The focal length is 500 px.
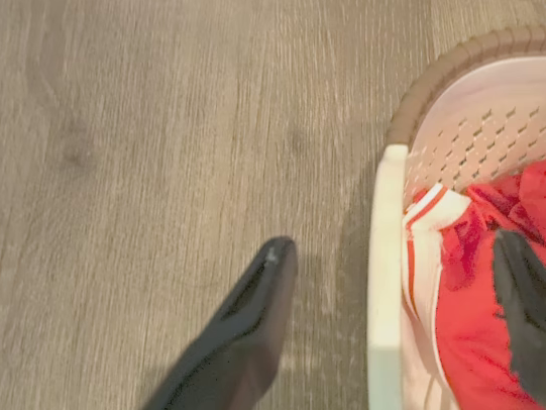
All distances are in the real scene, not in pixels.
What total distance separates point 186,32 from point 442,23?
0.615 feet

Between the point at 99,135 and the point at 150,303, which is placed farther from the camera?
the point at 99,135

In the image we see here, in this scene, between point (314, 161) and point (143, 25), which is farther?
point (143, 25)

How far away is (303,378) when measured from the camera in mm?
298

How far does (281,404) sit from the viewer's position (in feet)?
0.968

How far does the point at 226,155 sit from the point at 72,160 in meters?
0.094

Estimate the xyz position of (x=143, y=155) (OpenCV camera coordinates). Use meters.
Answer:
(-0.080, -0.032, 0.348)

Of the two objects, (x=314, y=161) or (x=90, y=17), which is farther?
(x=90, y=17)

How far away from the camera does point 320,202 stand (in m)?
0.327

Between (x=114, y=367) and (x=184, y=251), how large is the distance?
0.073 m

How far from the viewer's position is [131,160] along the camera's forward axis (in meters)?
0.348

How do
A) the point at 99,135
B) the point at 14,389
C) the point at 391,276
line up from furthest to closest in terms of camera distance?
the point at 99,135 → the point at 14,389 → the point at 391,276

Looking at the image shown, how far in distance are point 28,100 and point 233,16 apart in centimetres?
14.4

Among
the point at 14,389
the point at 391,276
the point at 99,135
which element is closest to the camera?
the point at 391,276

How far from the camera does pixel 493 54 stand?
18.4 cm

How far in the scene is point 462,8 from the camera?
360mm

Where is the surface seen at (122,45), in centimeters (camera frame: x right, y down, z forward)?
(-10.1, -11.0, 37.4)

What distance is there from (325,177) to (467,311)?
0.445 feet

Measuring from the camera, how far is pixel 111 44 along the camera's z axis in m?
0.374

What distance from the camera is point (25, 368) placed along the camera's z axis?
0.318m

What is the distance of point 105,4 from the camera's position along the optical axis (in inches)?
15.13

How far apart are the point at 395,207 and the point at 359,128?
0.607ft

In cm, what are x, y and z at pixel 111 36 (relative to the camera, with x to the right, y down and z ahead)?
(-10.9, -11.7, 37.6)
